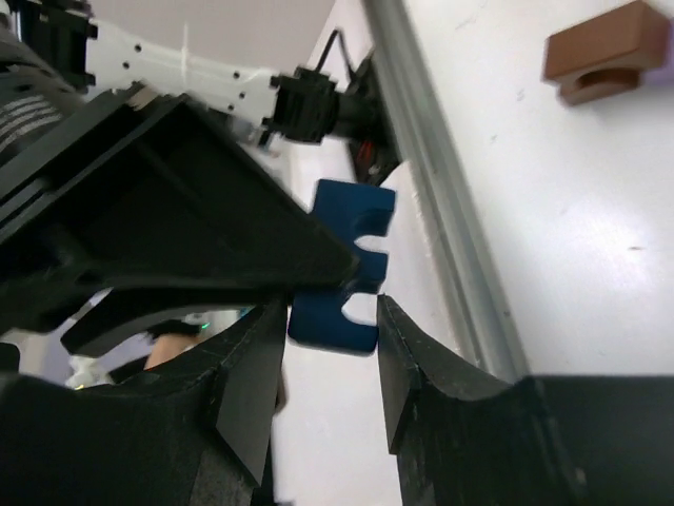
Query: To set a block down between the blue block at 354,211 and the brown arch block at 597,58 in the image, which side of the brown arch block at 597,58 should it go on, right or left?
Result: Left.
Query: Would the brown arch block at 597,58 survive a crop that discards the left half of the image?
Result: Yes.
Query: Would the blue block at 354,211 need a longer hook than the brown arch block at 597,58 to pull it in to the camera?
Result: No.
